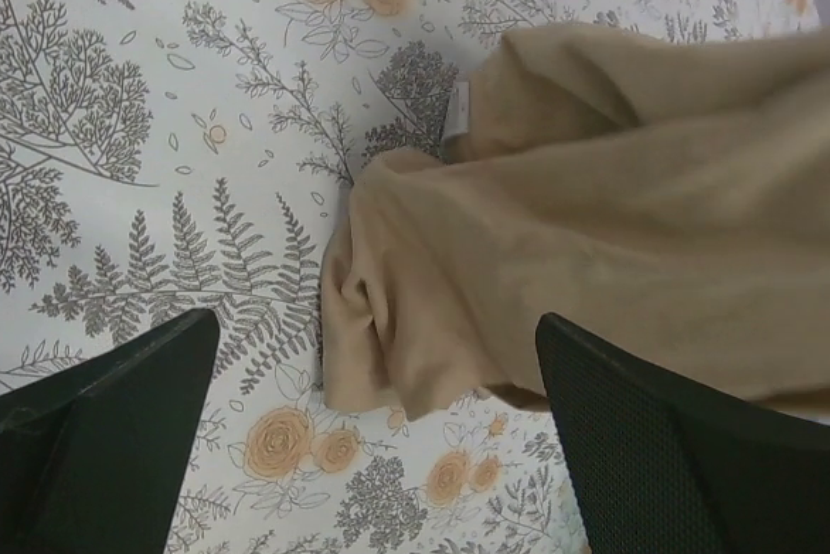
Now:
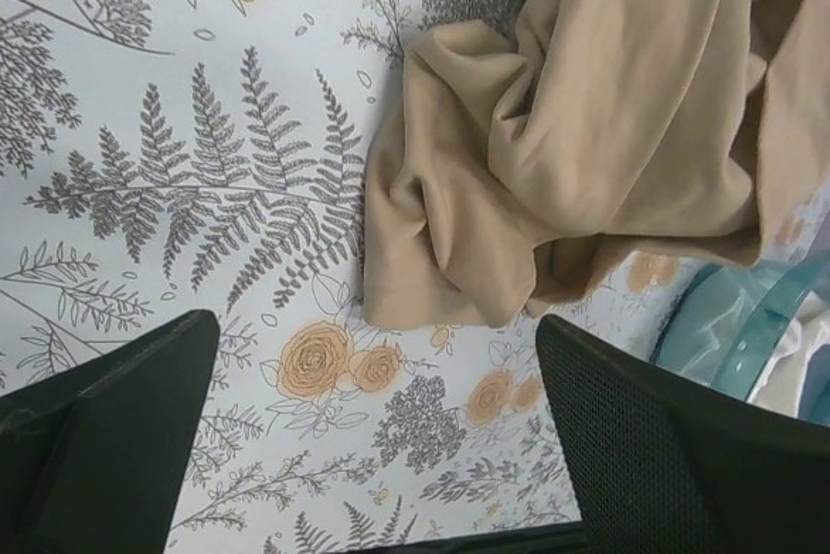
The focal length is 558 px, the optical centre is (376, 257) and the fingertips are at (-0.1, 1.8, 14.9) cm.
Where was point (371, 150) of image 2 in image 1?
[326, 256]
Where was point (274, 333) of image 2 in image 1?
[240, 418]
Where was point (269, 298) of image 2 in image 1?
[236, 386]
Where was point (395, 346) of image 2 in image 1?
[354, 429]
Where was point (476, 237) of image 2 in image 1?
[416, 330]
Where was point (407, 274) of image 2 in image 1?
[360, 362]
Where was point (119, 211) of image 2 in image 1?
[108, 314]
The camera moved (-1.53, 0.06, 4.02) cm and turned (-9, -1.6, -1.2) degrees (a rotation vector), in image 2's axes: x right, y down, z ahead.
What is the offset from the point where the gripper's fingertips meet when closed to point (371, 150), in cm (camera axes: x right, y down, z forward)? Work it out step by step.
In image 1: (326, 256)
Lens distortion: small
Corrected for the turn = (326, 256) rotated by (9, 1.6, 1.2) degrees = (342, 167)
Shift in x = 342 - 371 = -29 px
Pixels from centre = 342 - 376 = -34 px
Depth = (focal length × move right - pixels from centre × move ahead) / shift = (558 × (-1.53) - (-34) × 4.02) / (-29) = (-853.74 - (-136.68)) / (-29) = -717.06 / (-29) = 24.7 cm
Right of the camera = (x - centre x) × depth / focal length = (371 - 376) × 24.7 / 558 = -0.2 cm
Down from the camera = (y - centre y) × depth / focal length = (150 - 257) × 24.7 / 558 = -4.7 cm
Offset = (right, down, depth) - fingertips = (-0.2, -4.7, 24.7) - (-0.1, 1.8, 14.9) = (-0.1, -6.5, 9.8) cm
Between the fingers? no
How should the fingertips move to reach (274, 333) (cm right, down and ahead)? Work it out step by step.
In image 1: (240, 418)
Lens distortion: small
Corrected for the turn = (240, 418) rotated by (9, 1.6, 1.2) degrees = (258, 323)
Shift in x = 258 - 274 = -16 px
Pixels from centre = 258 - 376 = -118 px
Depth = (focal length × move right - pixels from centre × move ahead) / shift = (558 × (-1.53) - (-118) × 4.02) / (-16) = (-853.74 - (-474.36)) / (-16) = -379.38 / (-16) = 23.7 cm
Right of the camera = (x - centre x) × depth / focal length = (274 - 376) × 23.7 / 558 = -4.3 cm
Down from the camera = (y - centre y) × depth / focal length = (333 - 257) × 23.7 / 558 = 3.2 cm
Offset = (right, down, depth) - fingertips = (-4.3, 3.2, 23.7) - (-0.1, 1.8, 14.9) = (-4.2, 1.4, 8.8) cm
Between the fingers? no
